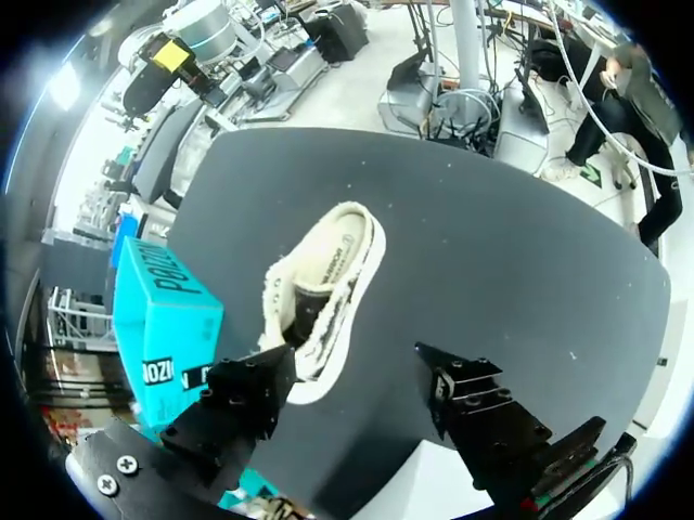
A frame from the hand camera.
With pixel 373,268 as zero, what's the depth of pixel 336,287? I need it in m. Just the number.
-0.074

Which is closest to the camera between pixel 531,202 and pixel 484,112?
pixel 531,202

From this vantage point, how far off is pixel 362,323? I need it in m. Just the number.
0.277

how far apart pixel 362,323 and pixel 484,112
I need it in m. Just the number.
1.013

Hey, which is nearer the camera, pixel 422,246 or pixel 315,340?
pixel 315,340

